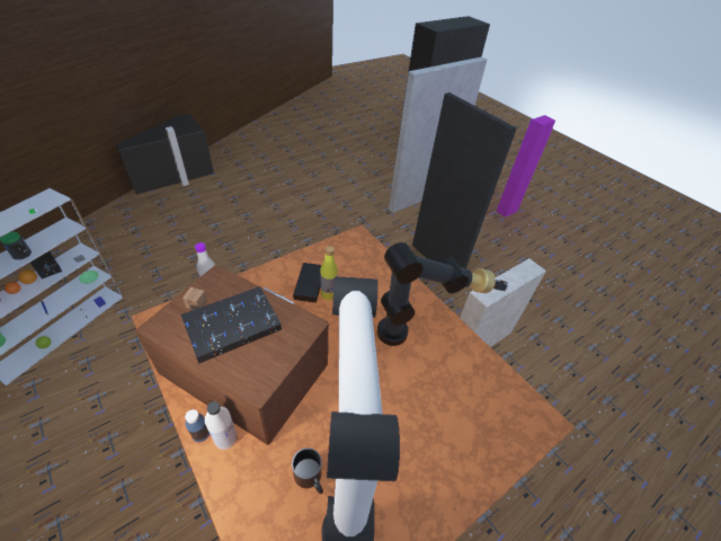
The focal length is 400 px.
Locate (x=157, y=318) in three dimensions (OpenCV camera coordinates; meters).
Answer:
(-0.569, 0.134, 1.132)

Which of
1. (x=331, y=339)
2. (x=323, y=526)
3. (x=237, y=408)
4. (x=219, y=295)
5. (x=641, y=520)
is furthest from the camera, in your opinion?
(x=641, y=520)

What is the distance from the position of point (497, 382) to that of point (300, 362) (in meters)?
0.660

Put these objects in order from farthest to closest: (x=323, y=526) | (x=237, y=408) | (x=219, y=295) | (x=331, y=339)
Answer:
(x=331, y=339) > (x=219, y=295) > (x=237, y=408) > (x=323, y=526)

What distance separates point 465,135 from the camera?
2332mm

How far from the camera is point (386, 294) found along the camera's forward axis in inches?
51.44

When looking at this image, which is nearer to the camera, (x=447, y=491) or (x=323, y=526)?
(x=323, y=526)

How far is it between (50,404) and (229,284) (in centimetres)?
164.0

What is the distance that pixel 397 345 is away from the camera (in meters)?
1.381

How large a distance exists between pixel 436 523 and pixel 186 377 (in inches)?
29.98

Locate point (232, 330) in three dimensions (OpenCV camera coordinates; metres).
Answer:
(-0.344, 0.162, 1.086)

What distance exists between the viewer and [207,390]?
1.091m

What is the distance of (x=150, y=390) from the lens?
7.232 feet

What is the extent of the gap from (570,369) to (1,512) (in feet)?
9.785

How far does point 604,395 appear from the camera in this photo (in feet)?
7.793

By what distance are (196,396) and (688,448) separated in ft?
8.317

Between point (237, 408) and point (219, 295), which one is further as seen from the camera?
point (219, 295)

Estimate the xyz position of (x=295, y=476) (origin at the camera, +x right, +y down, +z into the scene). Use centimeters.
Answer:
(-16.3, 51.7, 101.7)

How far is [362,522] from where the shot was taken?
31.95 inches

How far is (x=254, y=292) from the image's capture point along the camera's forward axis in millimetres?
1185

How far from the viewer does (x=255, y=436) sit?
113.5 cm

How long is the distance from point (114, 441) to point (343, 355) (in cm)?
183.7
